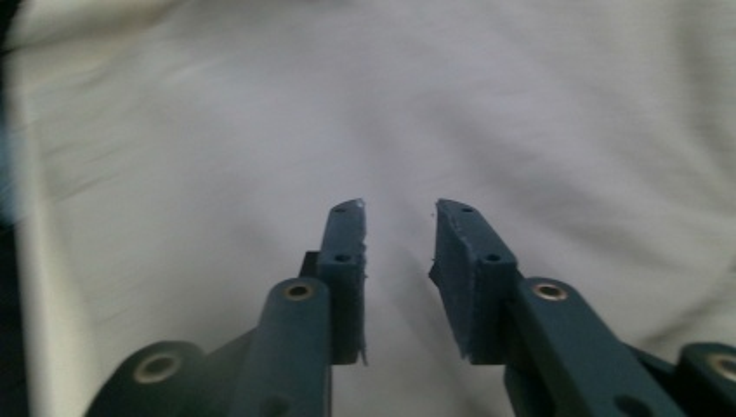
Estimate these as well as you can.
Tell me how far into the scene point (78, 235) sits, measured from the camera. around 187 millimetres
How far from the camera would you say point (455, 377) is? around 133 millimetres
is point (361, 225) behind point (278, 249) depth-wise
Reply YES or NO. NO
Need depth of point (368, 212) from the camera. around 173 millimetres
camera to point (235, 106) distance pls around 222 millimetres
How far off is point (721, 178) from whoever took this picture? around 161 millimetres
